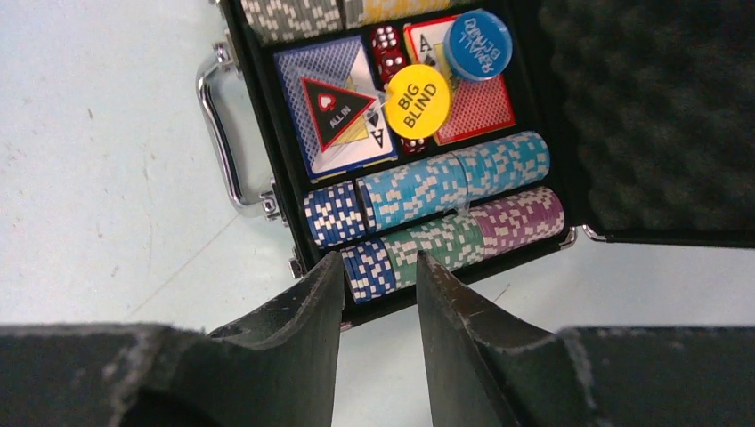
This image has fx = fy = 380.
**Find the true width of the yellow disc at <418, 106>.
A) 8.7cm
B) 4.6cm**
B

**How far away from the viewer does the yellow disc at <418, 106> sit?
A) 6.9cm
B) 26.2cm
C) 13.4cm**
B

